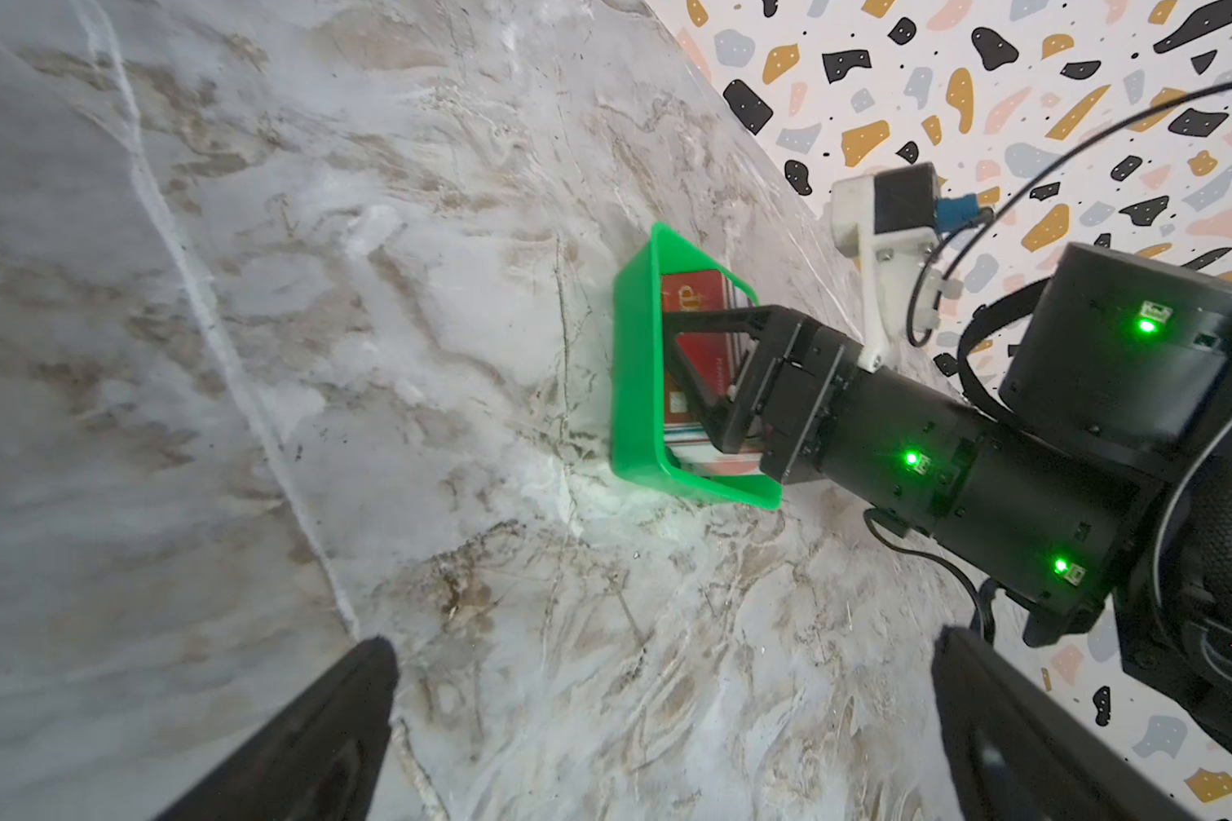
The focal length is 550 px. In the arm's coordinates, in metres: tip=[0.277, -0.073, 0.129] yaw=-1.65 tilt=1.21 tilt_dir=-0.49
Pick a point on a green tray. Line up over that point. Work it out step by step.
Green tray: pixel (641, 462)
Going straight down, the gripper lands at: (370, 687)
Gap right in the picture ≈ 0.086 m
Gap up in the picture ≈ 0.083 m
Picture right, in the arm's axes = (cos(yaw), sin(yaw)) = (cos(-1.65), sin(-1.65)) = (-0.079, -0.997)
Picture up, in the arm's axes = (-sin(yaw), cos(yaw)) = (0.997, -0.079)
Move = gap right × picture right + gap up × picture up = 0.086 × (-0.079, -0.997) + 0.083 × (0.997, -0.079) = (0.076, -0.092) m
Target = tip + move = (0.277, -0.073) + (0.076, -0.092) = (0.353, -0.165) m
Length of the move = √(0.076² + (-0.092)²) = 0.119 m
Already lined up (within 0.02 m)? 0.119 ≥ 0.02, so no
